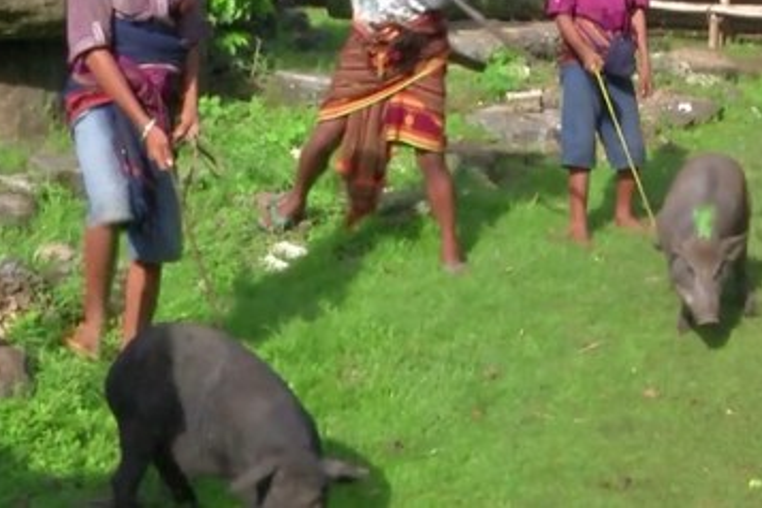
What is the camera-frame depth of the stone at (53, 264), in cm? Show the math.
Opposite edges: (35, 261), (78, 261)
Real span across the line of sight: about 17.1 cm
Apparent span = 78 - 35 = 43 px
Focal length: about 1840 px
Distance = focal length * real span / apparent span = 1840 * 17.1 / 43 = 731.7 cm
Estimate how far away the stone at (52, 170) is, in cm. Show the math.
Opposite edges: (29, 160), (82, 183)
Real span across the line of sight: about 26.7 cm
Apparent span = sqrt((82 - 29)^2 + (183 - 160)^2) = 58 px
Distance = focal length * real span / apparent span = 1840 * 26.7 / 58 = 847.0 cm
